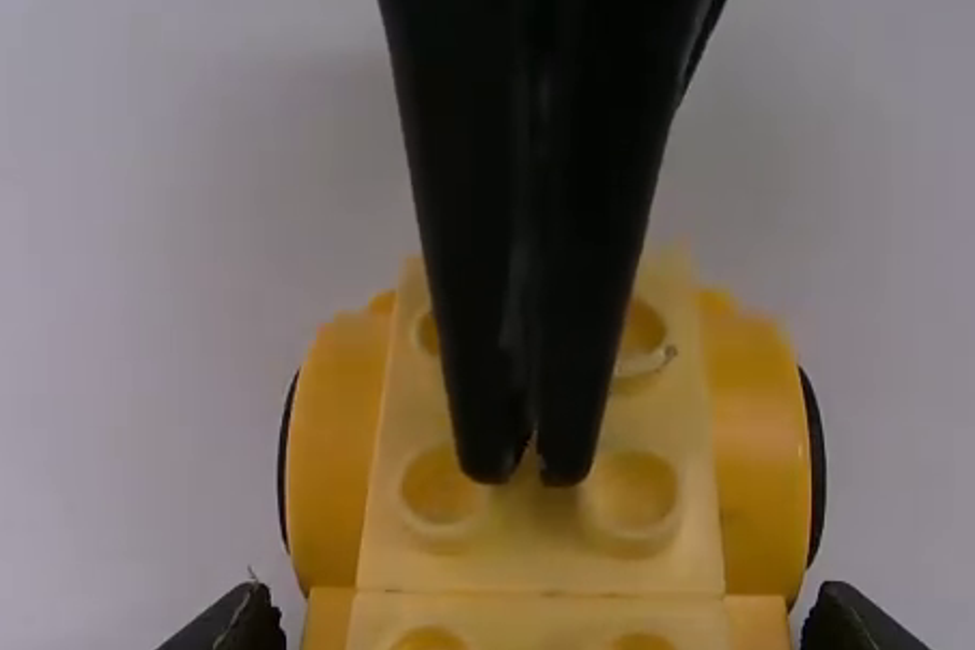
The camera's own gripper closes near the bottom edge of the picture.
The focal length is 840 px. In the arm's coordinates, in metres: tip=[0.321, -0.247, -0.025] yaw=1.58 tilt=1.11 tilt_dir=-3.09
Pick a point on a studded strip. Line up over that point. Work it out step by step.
Studded strip: pixel (539, 560)
Where the gripper would land: (528, 635)
Error right in the image ≈ 0.004 m
Error up in the image ≈ -0.004 m
Image right, in the arm's axes = (cos(yaw), sin(yaw)) = (cos(1.58), sin(1.58)) = (-0.009, 1.000)
Image up, in the arm's axes = (-sin(yaw), cos(yaw)) = (-1.000, -0.009)
Move = error right × image right + error up × image up = 0.004 × (-0.009, 1.000) + (-0.004) × (-1.000, -0.009) = (0.004, 0.004) m
New position = tip + move = (0.321, -0.247) + (0.004, 0.004) = (0.325, -0.243) m
Distance to move = √(0.004² + 0.004²) = 0.006 m
Lined up to begin with (within 0.02 m)? 0.006 < 0.02, so yes
